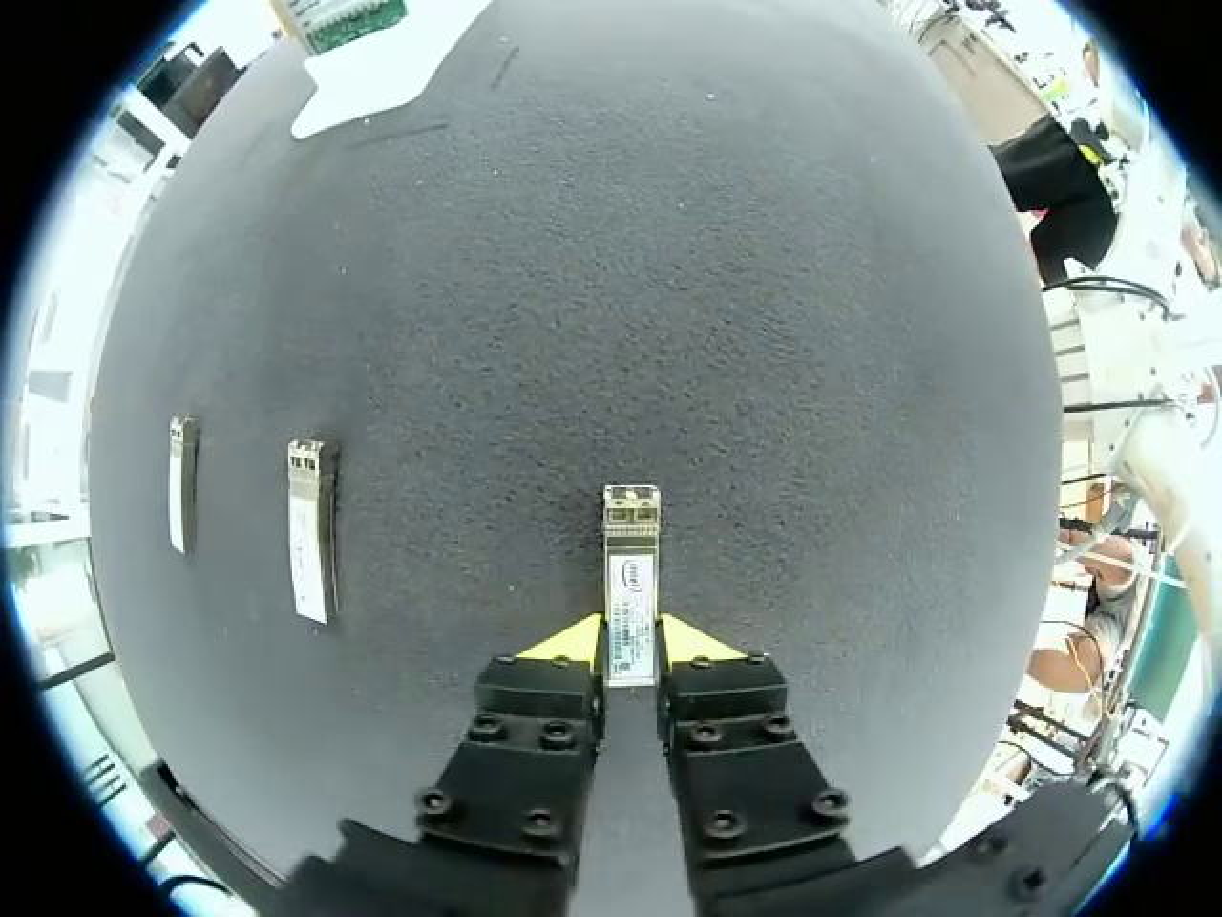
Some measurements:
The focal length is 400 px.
the optical module seen at (632, 551) depth (from camera): 10.1 centimeters
gripper opening for the optical module seen at (632, 551): 1.4 centimeters
